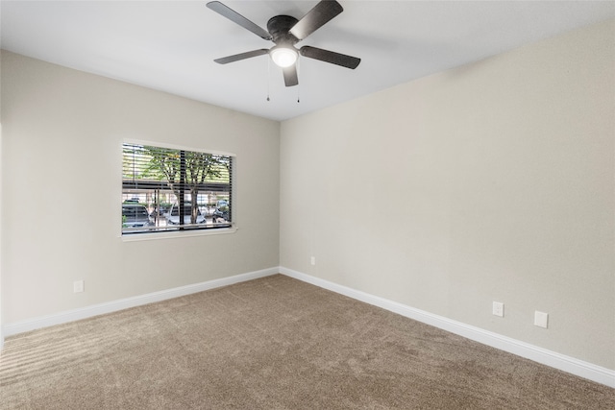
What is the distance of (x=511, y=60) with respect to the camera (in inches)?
94.3

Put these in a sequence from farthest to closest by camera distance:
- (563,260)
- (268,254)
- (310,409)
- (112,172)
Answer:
1. (268,254)
2. (112,172)
3. (563,260)
4. (310,409)

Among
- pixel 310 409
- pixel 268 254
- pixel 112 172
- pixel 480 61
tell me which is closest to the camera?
pixel 310 409

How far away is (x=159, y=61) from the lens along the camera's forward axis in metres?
2.68

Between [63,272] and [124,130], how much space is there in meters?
1.60

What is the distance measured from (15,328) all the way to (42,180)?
138cm

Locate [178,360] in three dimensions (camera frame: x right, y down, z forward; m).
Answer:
(-1.02, 1.23, 2.23)

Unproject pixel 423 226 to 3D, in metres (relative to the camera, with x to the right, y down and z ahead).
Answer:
(1.22, 0.22, 2.98)

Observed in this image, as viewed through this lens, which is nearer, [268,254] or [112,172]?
[112,172]

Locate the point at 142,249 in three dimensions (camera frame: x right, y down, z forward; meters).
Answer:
(-1.95, 0.52, 3.35)

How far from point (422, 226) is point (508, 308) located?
1013 mm

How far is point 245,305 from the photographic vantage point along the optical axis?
10.9 feet

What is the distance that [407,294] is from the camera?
3107mm

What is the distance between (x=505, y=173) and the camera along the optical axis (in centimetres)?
244

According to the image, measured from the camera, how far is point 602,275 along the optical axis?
2014 mm

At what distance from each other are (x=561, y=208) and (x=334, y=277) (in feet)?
8.27

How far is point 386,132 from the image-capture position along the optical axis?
329cm

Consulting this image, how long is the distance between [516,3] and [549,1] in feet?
0.63

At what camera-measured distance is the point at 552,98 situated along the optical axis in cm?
221

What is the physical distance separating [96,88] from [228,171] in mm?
1744

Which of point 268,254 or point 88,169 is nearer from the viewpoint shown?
point 88,169

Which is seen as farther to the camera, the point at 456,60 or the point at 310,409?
the point at 456,60

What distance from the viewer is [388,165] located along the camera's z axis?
328cm
